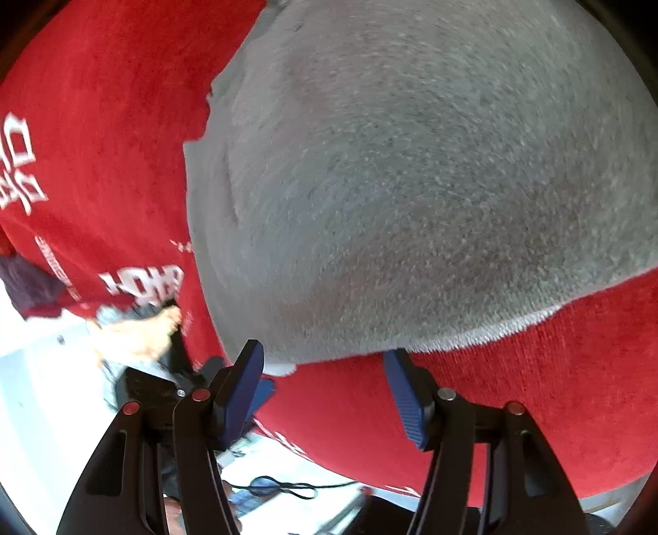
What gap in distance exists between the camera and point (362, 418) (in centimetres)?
16.4

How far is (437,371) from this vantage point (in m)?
0.106

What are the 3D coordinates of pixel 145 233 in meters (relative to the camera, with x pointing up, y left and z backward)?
(0.095, 0.360, -0.412)

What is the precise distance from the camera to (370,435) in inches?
6.46

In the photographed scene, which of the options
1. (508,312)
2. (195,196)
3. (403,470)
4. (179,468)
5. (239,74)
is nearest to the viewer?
(179,468)

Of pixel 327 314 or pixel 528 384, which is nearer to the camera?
pixel 528 384

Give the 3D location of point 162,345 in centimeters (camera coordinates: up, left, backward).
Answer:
(-24.5, 61.0, -79.3)

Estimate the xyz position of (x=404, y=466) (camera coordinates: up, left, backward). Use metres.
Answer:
(-0.139, -0.060, -0.147)

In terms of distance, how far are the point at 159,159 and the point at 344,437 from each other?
39.4cm

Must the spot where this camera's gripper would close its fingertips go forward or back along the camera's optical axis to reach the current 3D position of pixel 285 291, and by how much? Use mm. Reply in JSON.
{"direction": "forward", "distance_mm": 36}

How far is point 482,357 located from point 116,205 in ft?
1.626

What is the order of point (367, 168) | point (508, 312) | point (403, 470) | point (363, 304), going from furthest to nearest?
1. point (403, 470)
2. point (363, 304)
3. point (367, 168)
4. point (508, 312)

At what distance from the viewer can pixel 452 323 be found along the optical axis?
8.6cm

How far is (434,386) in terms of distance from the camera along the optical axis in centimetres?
7.9

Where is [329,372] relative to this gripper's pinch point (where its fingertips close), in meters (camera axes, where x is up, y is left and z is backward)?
(-0.030, -0.003, -0.049)

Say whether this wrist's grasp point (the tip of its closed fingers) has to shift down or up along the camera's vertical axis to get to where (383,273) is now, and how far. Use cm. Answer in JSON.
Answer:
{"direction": "up", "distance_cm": 3.9}

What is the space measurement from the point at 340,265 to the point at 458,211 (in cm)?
6.3

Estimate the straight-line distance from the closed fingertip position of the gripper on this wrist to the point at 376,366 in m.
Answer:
0.037

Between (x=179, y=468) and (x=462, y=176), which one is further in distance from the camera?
(x=462, y=176)

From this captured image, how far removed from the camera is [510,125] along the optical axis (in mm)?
53

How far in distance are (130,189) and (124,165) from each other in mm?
54

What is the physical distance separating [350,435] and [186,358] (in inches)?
33.34

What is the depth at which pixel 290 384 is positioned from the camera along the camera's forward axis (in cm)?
23.1

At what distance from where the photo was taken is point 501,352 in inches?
3.14

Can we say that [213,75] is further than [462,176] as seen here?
Yes

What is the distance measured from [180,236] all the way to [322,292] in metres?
0.441

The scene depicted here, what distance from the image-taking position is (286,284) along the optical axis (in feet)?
0.531
